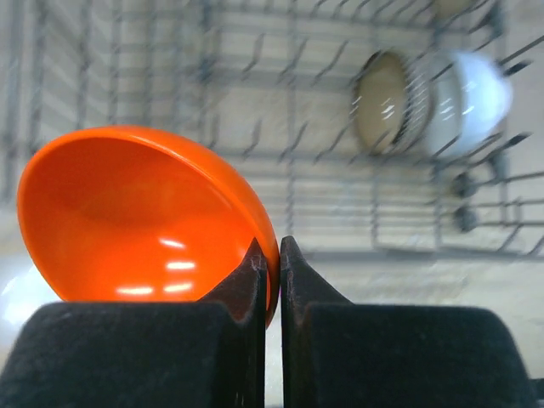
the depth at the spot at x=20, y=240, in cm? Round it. 39 cm.
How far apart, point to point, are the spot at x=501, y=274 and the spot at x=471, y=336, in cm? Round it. 55 cm.
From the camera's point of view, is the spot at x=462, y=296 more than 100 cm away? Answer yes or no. No.
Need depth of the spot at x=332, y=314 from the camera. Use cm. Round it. 3 cm.
